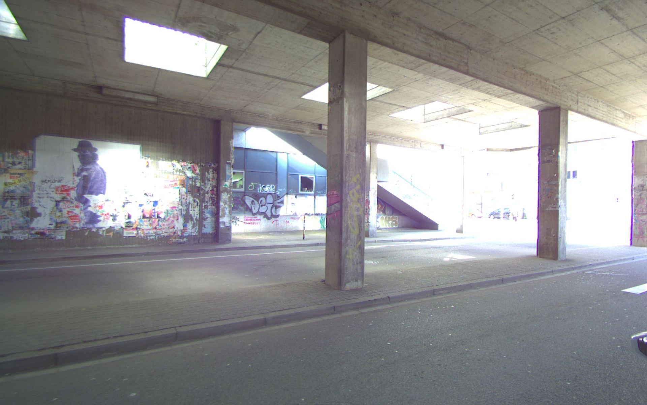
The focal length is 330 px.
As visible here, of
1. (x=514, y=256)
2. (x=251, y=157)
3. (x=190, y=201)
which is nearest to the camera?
(x=514, y=256)

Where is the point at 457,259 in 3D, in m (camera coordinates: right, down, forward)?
(3.29, 1.32, 8.32)

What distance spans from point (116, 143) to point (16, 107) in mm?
2536

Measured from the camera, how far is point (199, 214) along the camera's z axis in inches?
480

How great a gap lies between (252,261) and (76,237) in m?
6.04

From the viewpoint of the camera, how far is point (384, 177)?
1735 cm

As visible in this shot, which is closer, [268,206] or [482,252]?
[482,252]

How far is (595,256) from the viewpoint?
9.40 metres

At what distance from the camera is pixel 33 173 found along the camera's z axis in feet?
32.0

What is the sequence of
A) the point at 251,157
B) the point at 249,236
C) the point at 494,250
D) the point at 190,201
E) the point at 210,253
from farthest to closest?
the point at 251,157 > the point at 249,236 > the point at 190,201 > the point at 494,250 > the point at 210,253

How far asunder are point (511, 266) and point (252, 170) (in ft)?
41.3

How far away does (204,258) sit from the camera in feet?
29.6

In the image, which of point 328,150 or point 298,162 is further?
point 298,162

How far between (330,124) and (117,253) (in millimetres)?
7993

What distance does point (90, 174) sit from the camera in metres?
10.5

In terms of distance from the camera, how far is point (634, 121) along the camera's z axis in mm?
12164

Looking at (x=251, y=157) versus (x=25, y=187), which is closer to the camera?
(x=25, y=187)

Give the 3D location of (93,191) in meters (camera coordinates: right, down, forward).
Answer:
(-7.35, -0.40, 10.50)

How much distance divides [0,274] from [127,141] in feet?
17.9

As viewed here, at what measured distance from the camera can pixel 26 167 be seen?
964cm

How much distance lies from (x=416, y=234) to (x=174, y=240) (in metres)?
11.4

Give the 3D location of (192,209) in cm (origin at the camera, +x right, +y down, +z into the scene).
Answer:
(-484, 16, 1205)

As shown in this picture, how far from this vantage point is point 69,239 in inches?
402
